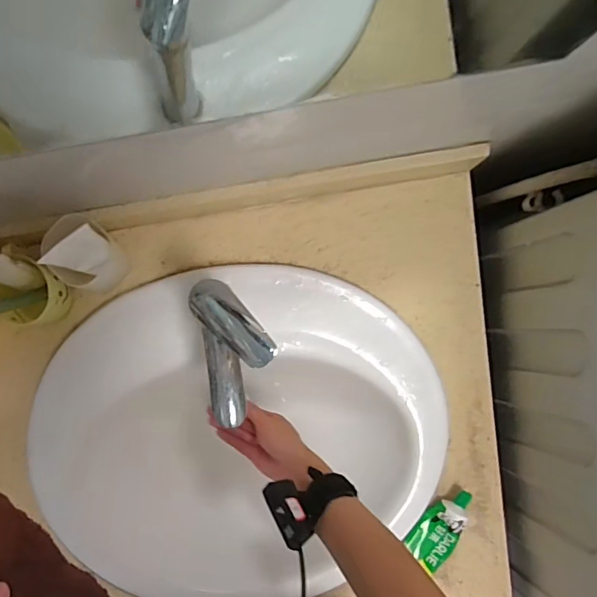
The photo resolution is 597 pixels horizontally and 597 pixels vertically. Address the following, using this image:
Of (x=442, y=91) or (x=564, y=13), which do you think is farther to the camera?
(x=442, y=91)

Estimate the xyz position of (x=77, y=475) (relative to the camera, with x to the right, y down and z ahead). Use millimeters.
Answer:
(-303, 242, 599)

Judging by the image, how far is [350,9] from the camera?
0.69m

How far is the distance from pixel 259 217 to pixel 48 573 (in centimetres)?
47.1

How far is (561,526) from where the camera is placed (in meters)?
0.60

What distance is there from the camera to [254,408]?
606mm

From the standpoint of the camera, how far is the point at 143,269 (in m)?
0.63

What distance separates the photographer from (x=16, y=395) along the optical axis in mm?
594

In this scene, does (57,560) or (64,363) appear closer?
(57,560)

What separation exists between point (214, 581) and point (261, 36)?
727 millimetres

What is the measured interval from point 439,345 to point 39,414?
53.6cm

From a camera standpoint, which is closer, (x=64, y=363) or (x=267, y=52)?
(x=64, y=363)

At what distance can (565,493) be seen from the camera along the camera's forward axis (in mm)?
590

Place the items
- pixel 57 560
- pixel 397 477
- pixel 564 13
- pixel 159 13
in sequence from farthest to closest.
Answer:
1. pixel 397 477
2. pixel 564 13
3. pixel 159 13
4. pixel 57 560

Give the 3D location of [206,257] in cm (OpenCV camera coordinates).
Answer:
(-12.4, -4.7, 64.1)

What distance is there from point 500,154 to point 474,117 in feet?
0.18

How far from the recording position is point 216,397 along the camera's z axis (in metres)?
0.50

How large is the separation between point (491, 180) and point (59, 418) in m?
0.64

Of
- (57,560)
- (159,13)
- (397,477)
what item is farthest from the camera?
(397,477)

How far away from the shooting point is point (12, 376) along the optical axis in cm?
59.5

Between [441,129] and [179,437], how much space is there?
0.54m

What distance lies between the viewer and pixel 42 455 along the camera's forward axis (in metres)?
0.58

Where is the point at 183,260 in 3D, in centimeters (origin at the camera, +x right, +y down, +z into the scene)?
(-15.4, -4.5, 63.6)
